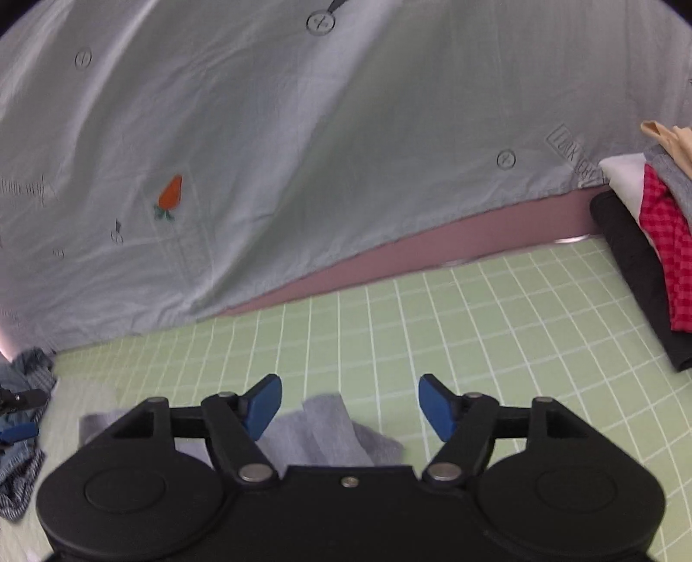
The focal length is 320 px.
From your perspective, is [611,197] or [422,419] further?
[611,197]

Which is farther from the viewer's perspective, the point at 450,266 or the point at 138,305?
the point at 138,305

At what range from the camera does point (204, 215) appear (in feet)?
1.24

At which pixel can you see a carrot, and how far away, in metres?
(170, 197), 0.354 metres

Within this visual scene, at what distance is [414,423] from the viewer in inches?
10.88

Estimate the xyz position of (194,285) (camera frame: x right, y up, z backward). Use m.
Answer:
(-0.241, 0.023, -0.450)

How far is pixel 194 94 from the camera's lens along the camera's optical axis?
266 mm

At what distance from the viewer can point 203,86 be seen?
26.1 cm

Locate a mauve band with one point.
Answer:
(433, 255)

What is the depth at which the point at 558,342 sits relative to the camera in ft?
0.96

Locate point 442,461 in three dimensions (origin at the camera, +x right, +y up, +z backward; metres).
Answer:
(0.019, -0.034, -0.060)

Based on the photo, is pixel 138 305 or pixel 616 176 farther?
pixel 138 305

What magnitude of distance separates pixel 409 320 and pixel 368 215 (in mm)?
145

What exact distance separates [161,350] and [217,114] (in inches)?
14.22

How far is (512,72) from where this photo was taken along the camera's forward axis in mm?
276

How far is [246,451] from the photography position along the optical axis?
2.50 inches

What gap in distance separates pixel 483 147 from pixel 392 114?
125 mm

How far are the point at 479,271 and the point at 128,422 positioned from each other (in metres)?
0.41

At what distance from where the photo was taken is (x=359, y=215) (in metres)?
0.41
